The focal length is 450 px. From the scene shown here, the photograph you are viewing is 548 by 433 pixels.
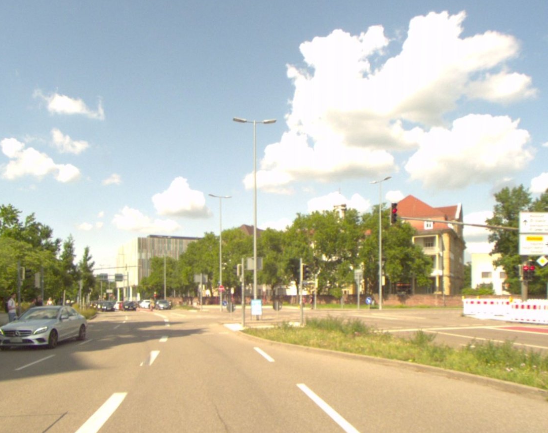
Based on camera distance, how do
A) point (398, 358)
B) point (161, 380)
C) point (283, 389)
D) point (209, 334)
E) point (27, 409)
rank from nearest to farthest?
1. point (27, 409)
2. point (283, 389)
3. point (161, 380)
4. point (398, 358)
5. point (209, 334)

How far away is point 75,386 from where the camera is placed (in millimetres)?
8109

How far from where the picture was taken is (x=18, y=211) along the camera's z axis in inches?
2540

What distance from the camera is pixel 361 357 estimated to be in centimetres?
1082

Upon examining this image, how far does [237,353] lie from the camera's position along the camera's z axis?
1257cm

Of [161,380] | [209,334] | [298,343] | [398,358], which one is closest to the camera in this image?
[161,380]

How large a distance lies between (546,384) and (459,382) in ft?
4.15

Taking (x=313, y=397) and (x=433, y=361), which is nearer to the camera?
(x=313, y=397)

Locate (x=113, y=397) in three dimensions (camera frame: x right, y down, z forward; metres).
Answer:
(-2.82, 3.13, 7.22)

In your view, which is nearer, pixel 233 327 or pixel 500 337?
pixel 500 337

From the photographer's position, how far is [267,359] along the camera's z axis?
11.5 meters

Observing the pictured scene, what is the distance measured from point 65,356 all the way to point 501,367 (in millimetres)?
11584

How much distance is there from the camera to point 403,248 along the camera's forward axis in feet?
266

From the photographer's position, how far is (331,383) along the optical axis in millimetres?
8092

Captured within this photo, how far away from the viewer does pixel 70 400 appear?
6.94 m

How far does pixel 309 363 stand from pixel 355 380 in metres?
2.44

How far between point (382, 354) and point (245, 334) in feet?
24.6

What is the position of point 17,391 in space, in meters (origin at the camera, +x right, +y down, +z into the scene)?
(-4.94, 3.30, 7.75)

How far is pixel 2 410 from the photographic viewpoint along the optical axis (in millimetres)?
6354

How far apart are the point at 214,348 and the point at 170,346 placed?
2.02 metres

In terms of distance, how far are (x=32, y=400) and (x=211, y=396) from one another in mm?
3139

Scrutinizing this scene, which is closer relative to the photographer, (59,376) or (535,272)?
(59,376)

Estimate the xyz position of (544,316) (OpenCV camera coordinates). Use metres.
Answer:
(13.39, 5.10, 23.32)
